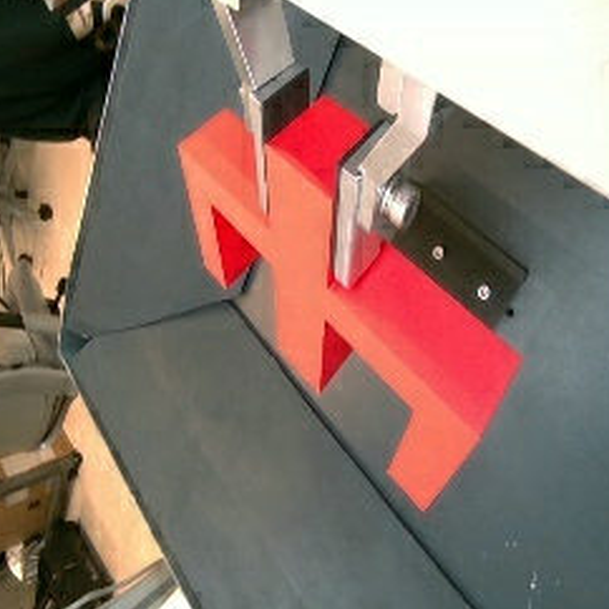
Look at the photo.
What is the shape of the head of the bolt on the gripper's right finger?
Round
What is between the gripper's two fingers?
A red, branching block
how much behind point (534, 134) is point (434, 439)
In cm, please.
Approximately 7.2cm
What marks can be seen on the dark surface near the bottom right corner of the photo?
There are a few small whitish specks and scuffs on it.
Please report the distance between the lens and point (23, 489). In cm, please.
Approximately 219.2cm
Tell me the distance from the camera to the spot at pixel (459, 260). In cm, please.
Approximately 37.8cm
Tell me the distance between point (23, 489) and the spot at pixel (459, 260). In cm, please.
Approximately 266.2cm
